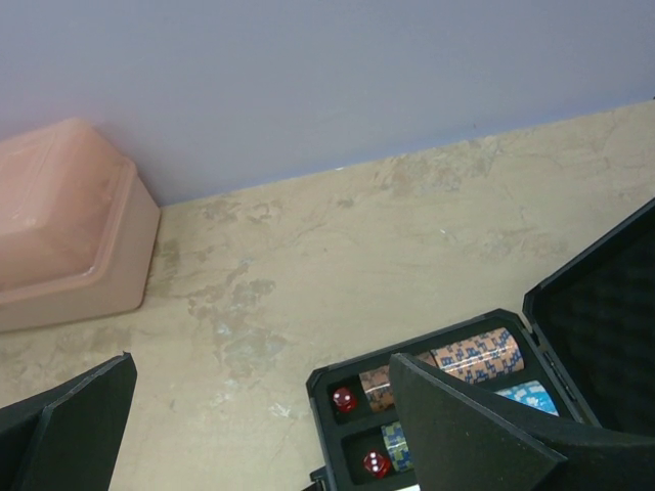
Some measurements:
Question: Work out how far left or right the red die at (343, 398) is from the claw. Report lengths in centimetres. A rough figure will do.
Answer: 8 centimetres right

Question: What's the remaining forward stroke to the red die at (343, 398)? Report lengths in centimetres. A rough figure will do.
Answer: 14 centimetres

